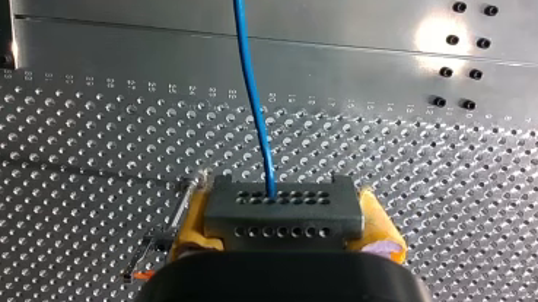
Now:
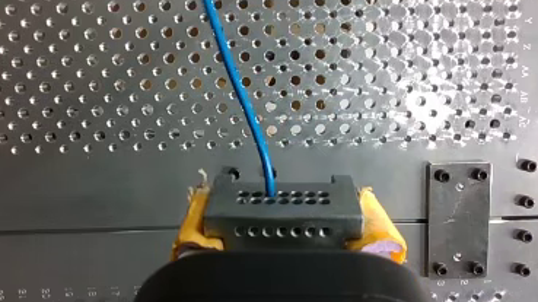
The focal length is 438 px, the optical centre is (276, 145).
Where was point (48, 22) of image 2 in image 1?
out of view
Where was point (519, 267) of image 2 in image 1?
out of view
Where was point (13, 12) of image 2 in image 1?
out of view
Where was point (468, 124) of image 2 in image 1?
out of view
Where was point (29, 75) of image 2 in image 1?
out of view
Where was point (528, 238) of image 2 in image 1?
out of view
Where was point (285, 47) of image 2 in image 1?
out of view
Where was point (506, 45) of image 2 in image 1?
out of view
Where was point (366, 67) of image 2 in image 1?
out of view
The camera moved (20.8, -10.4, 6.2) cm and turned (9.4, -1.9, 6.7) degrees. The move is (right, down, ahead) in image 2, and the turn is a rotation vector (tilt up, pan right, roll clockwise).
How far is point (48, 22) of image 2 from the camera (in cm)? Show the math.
In image 1: out of view, so can't triangulate
Depth ≈ 34.5 cm
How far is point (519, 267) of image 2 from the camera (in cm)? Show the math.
In image 1: out of view, so can't triangulate
Depth ≈ 37.2 cm
